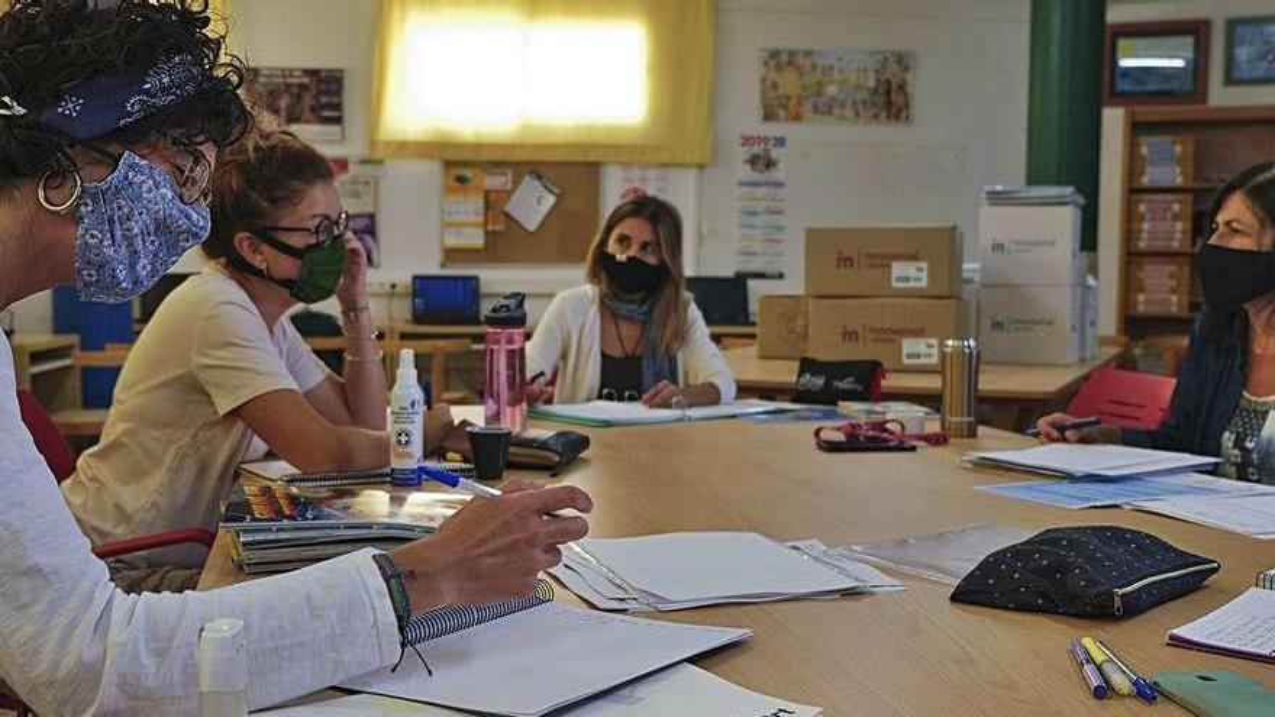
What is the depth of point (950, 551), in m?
1.640
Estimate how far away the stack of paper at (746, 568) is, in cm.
149.8
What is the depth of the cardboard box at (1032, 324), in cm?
473.0
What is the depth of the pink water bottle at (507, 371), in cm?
257.0
